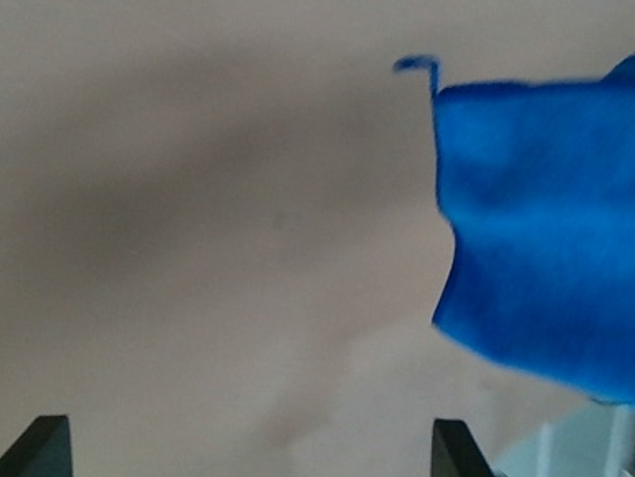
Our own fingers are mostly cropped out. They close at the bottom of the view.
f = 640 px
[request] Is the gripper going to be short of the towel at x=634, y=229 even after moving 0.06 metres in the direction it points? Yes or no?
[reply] yes
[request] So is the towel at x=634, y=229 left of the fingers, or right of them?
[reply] right
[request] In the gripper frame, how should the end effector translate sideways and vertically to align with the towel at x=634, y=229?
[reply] right 0.158 metres, up 0.047 metres
